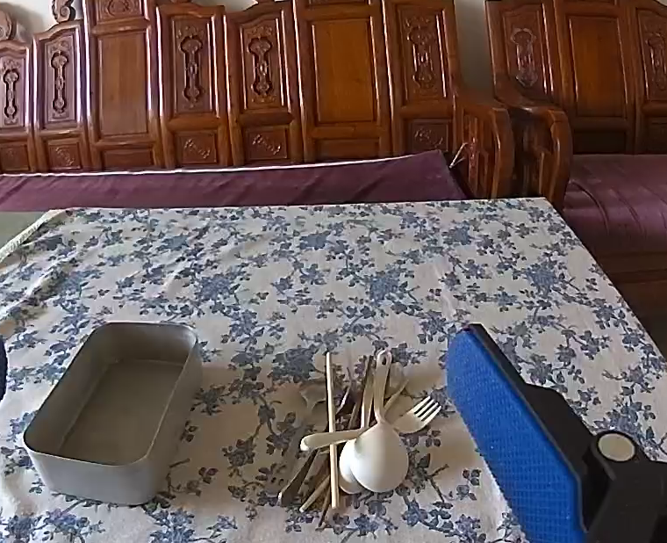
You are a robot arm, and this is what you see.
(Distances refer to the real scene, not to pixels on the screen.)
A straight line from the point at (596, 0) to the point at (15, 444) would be 178.7 cm long.
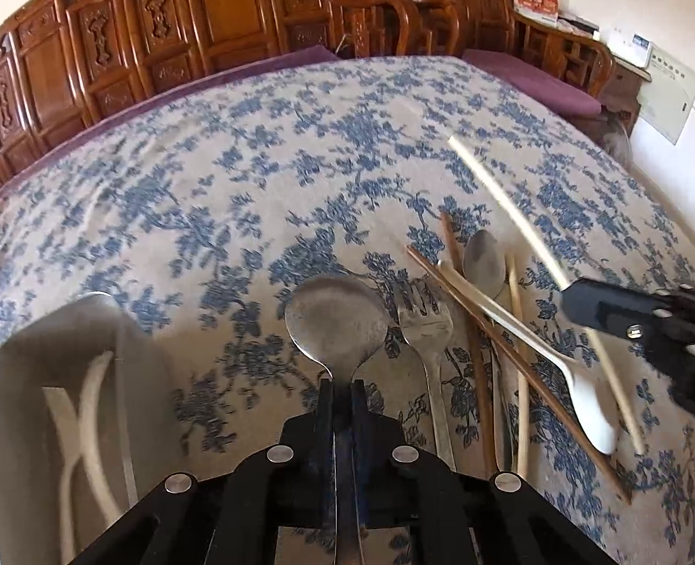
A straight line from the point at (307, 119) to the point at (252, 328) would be 26.3 cm long.
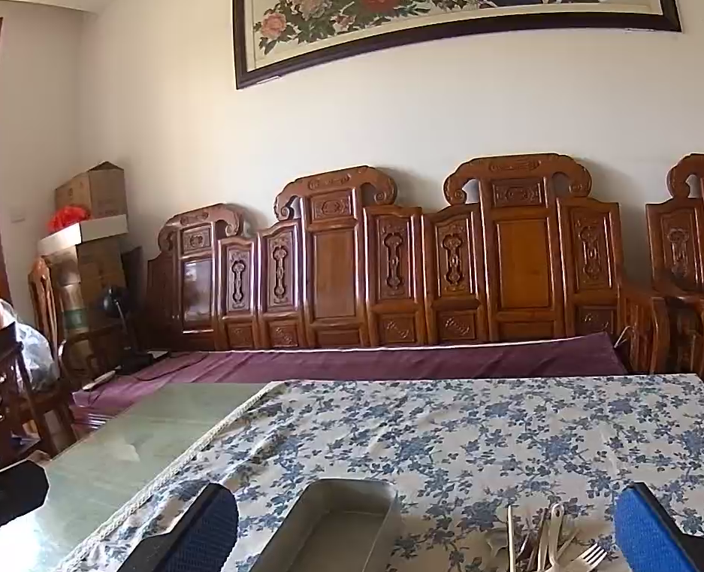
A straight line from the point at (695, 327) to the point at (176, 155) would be 223.8 cm long.
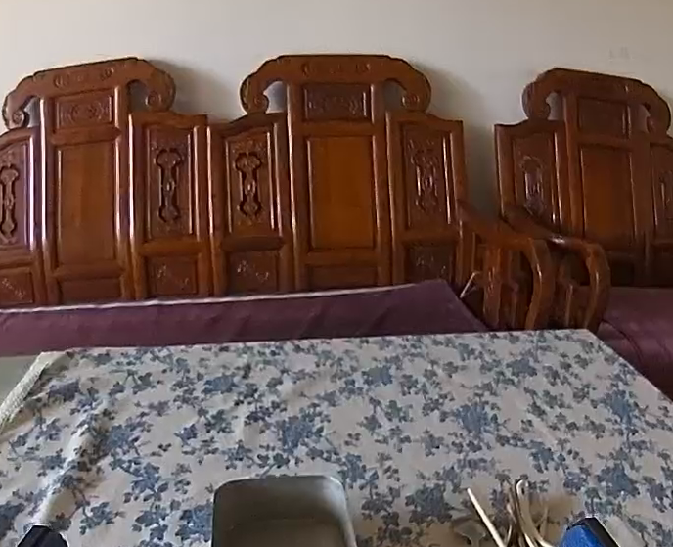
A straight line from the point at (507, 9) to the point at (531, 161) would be 47.4 cm long.
